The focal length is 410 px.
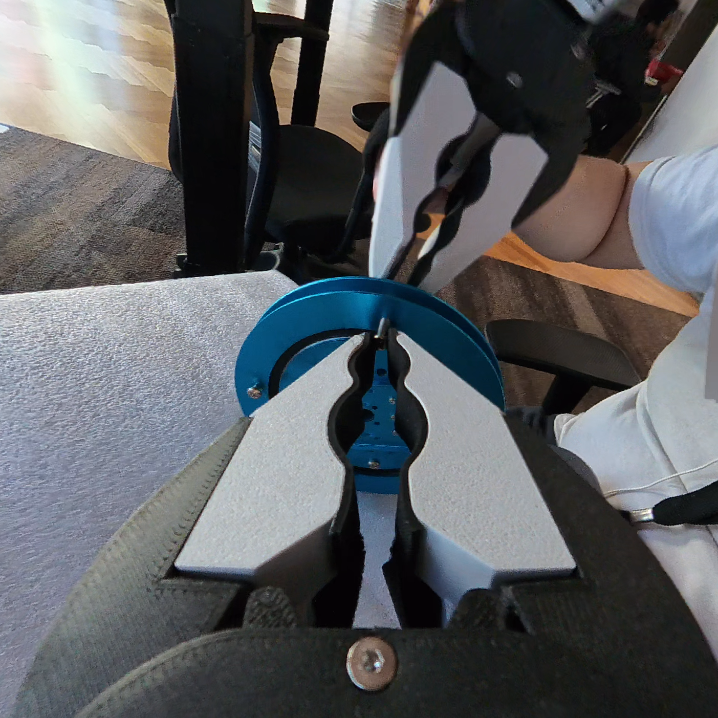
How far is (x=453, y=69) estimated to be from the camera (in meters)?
0.176

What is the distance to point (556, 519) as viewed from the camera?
6.9 centimetres

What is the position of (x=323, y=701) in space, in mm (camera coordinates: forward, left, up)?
(46, 4, -39)

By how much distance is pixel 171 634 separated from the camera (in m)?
0.057

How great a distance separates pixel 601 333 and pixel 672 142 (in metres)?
2.173

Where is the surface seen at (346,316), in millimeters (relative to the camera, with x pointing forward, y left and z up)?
(155, 4, 15)

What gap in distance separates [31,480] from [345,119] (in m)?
3.360

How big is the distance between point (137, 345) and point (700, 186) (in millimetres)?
419

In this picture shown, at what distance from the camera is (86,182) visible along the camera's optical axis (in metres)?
1.655

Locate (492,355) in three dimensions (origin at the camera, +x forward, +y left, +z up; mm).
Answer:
(158, -53, 1)

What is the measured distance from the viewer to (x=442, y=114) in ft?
0.565

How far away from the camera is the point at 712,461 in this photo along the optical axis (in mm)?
242

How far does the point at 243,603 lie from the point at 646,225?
0.413 metres

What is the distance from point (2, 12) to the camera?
270.2cm

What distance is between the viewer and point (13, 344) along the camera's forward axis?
0.241m

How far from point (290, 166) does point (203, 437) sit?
1.032m

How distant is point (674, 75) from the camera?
3011 millimetres

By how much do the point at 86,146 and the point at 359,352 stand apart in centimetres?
224.7
